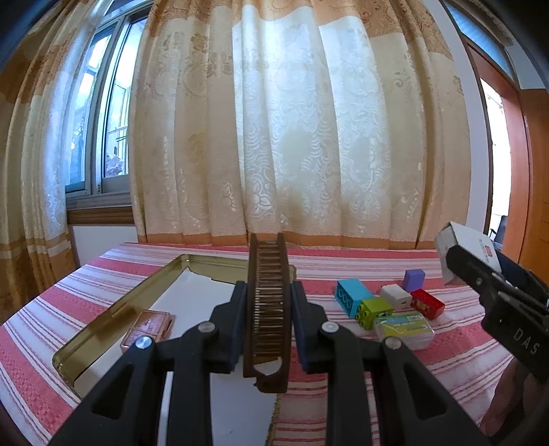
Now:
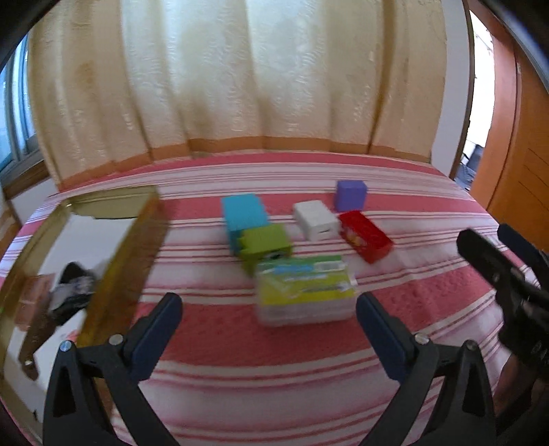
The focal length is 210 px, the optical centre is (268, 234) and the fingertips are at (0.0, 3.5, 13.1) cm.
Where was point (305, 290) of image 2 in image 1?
[406, 329]
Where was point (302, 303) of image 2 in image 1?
[407, 336]
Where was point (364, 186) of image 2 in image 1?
[423, 272]
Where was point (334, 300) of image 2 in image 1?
[422, 333]
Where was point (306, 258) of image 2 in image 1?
[401, 315]
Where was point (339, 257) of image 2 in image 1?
[418, 314]
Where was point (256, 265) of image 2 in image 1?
[374, 319]
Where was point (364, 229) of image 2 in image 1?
[427, 299]
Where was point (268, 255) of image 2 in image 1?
[380, 313]
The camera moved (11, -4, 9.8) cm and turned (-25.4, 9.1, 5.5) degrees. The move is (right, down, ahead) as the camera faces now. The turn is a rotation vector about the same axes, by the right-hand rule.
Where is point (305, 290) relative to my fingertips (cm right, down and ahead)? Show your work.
In image 1: (406, 329)
Lens distortion: too large to triangulate
Depth by eye ≈ 14.6 cm
Right of the camera = (x - centre x) * depth / focal length = (305 - 268) * 14.6 / 210 = 2.6 cm
Down from the camera = (y - centre y) * depth / focal length = (290 - 234) * 14.6 / 210 = 3.9 cm
From the fingertips = (right, down, depth) - fingertips = (2.6, 3.9, 14.6) - (0.0, 3.5, 13.1) = (2.6, 0.4, 1.5) cm
Would the fingertips close on that exact spot? maybe
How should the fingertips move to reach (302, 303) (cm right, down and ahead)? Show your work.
In image 1: (407, 336)
Lens distortion: too large to triangulate
Depth by eye ≈ 13.8 cm
Right of the camera ≈ 2.3 cm
Down from the camera ≈ 4.7 cm
From the fingertips = (right, down, depth) - fingertips = (2.3, 4.7, 13.8) - (0.0, 3.5, 13.1) = (2.3, 1.2, 0.7) cm
Would the fingertips close on that exact spot? maybe
